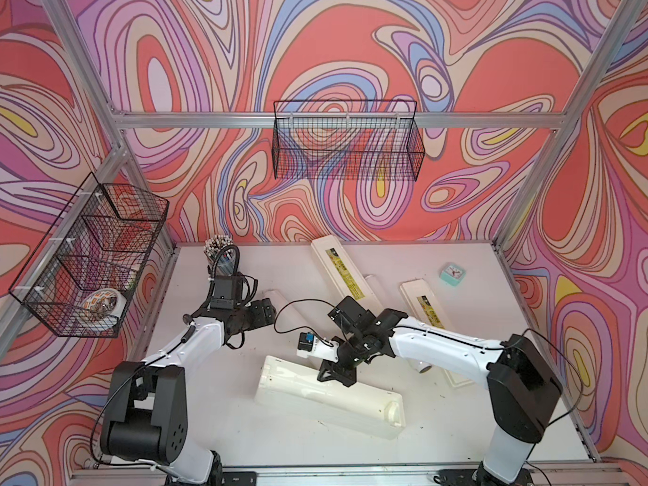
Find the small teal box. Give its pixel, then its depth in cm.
(452, 274), 111.2 cm
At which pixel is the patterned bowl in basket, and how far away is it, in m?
(110, 301), 0.740 m
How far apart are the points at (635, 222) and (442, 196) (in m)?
0.51
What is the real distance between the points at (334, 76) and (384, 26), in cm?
15.1
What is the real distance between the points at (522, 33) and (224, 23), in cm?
67.5
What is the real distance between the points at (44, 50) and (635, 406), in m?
1.44
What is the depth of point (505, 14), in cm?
76.4
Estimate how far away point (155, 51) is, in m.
0.81
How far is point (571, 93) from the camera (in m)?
0.87
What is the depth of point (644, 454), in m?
0.71
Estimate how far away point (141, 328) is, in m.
1.07
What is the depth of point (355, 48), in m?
0.81
